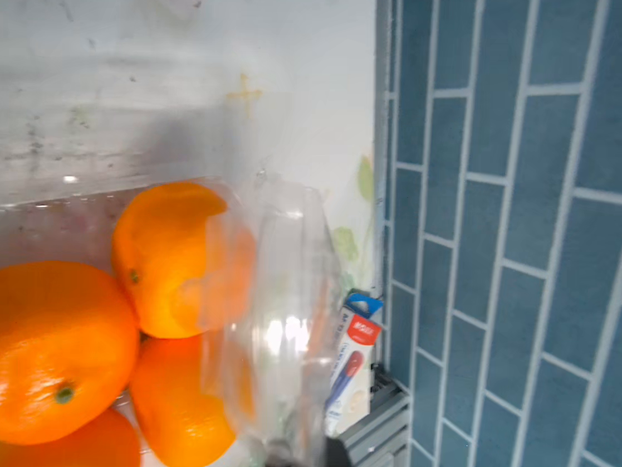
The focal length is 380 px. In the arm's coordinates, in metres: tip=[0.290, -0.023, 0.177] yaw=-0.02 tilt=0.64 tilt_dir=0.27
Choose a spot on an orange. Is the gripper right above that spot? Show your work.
Orange: pixel (39, 339)
Where the gripper would land: (175, 304)
Gap right in the image: about -0.053 m
Gap up in the image: about -0.003 m
Image right, in the arm's axes = (cos(yaw), sin(yaw)) = (cos(-0.02), sin(-0.02)) = (1.000, -0.020)
Image up, in the arm's axes = (-sin(yaw), cos(yaw)) = (0.020, 1.000)
Move = gap right * image right + gap up * image up = -0.053 * (1.000, -0.020) + (-0.003) * (0.020, 1.000) = (-0.053, -0.002) m
Target = tip + move = (0.290, -0.023) + (-0.053, -0.002) = (0.237, -0.025) m
Distance to move = sqrt((-0.053)^2 + (-0.002)^2) = 0.053 m
Lined up (within 0.02 m)? 0.053 >= 0.02, so no
